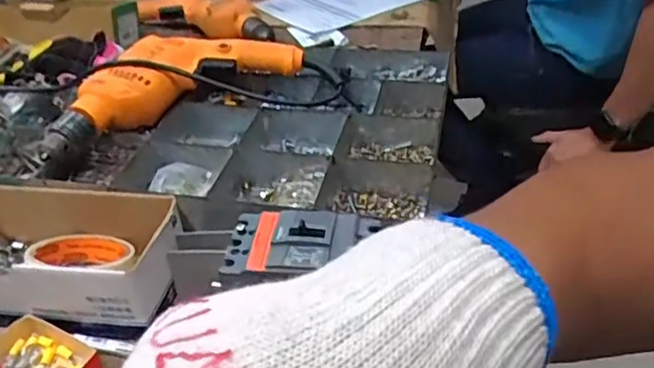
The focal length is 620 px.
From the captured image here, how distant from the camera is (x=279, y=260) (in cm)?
50.5

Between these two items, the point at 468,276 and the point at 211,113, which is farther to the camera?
the point at 211,113

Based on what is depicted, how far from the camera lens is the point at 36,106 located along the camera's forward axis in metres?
0.821

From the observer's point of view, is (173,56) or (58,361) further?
(173,56)

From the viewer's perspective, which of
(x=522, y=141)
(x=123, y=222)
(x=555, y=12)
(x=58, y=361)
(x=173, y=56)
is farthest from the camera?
(x=522, y=141)

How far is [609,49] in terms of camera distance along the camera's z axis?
3.754 feet

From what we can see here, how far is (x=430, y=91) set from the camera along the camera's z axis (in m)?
0.772

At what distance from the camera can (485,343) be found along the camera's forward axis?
0.557ft

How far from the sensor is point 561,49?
3.846 feet

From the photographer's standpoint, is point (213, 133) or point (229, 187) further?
point (213, 133)

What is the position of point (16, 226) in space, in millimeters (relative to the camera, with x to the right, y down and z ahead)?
(-300, 41, 606)

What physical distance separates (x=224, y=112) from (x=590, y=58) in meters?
0.767

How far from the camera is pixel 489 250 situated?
19.3 cm

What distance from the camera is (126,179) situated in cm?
68.6

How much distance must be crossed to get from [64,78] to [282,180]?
0.362 metres

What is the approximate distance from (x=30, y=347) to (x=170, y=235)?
0.471ft

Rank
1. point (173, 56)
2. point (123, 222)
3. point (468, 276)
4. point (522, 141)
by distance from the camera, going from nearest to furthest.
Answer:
point (468, 276)
point (123, 222)
point (173, 56)
point (522, 141)

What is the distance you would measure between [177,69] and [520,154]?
0.963 m

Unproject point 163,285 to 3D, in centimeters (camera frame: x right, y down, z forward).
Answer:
(-13.8, 8.5, 52.8)

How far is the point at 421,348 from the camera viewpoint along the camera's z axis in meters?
0.161

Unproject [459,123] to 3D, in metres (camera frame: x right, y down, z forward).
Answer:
(0.317, -0.145, 1.496)

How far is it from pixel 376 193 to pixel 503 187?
101.2 cm

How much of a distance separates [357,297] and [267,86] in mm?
656
